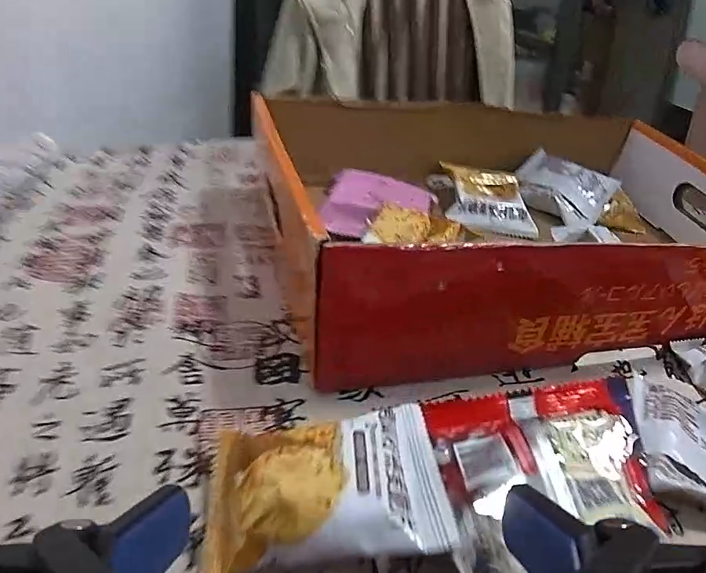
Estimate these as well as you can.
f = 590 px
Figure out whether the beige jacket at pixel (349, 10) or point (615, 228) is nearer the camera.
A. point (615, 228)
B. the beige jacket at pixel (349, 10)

A

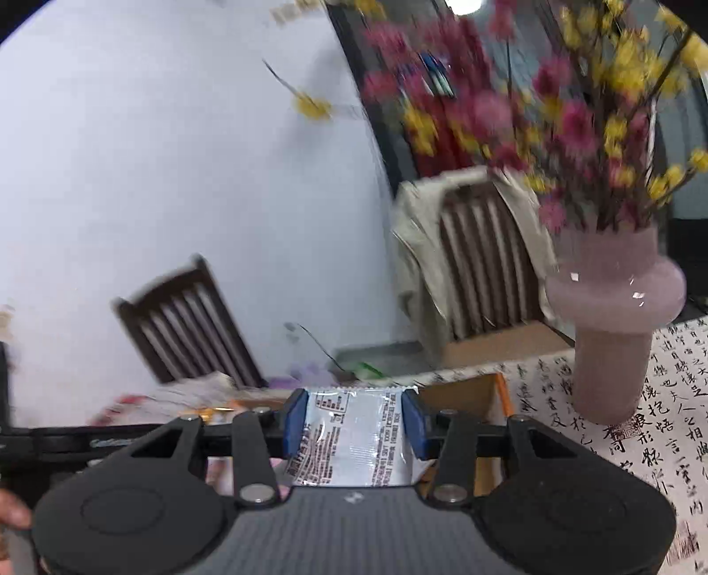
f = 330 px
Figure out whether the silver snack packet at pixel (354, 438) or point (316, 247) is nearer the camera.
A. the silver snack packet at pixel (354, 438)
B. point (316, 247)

A

